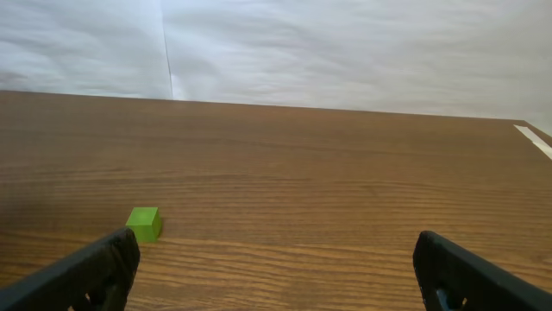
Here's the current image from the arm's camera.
Taken left-right from the claw, the small green cube seen at (144, 224) is located 0.136 metres left.
In the gripper's forward direction, the gap from the tips to the small green cube seen at (144, 224) measures 0.146 metres.
